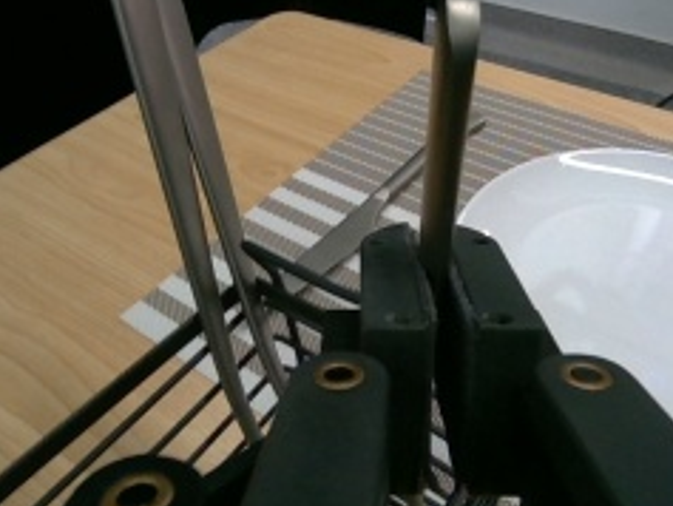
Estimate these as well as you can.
Q: Depth reading at the point at <29, 265>? Answer in mm.
A: 363
Q: Checking: how far is the point at <95, 302> from the point at <293, 66>? Answer in mm.
A: 264
Q: How far is the point at <433, 288> from where the picture was taken? Answer in mm.
A: 91
Q: What's the depth to the point at <293, 268>? Answer in mm.
A: 133
Q: For this image, determine the depth of the point at <293, 66>. Answer in mm.
A: 507
Q: Estimate the distance from the camera to the point at <95, 302>. Answer in mm.
A: 338
